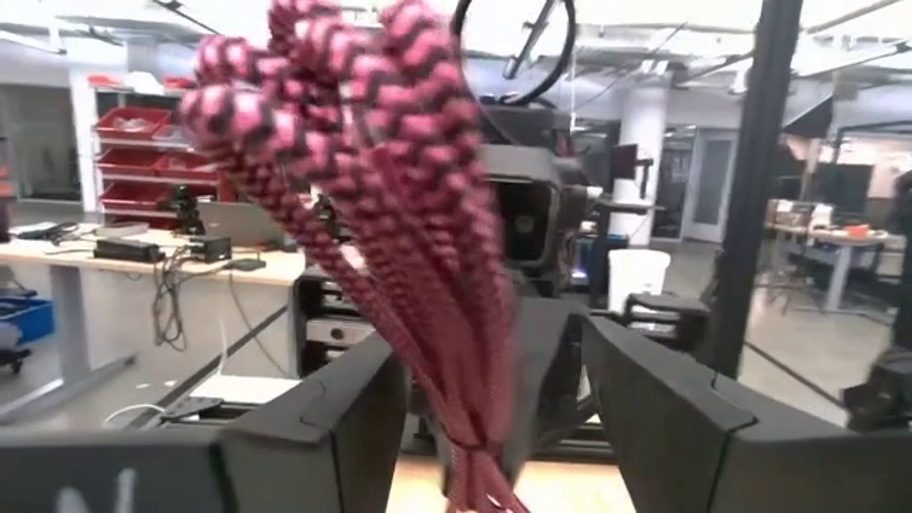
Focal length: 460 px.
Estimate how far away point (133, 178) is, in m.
4.65
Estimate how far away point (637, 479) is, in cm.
8.2
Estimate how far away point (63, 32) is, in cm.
459.4
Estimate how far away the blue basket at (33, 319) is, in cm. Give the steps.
Physical size ≈ 26.5 cm
Edge pixels: (27, 298), (27, 342)
Size in pixels = 342 − 298 = 44 px
Depth = focal length × physical size ÷ size in pixels = 460 × 26.5 ÷ 44 = 277.0 cm
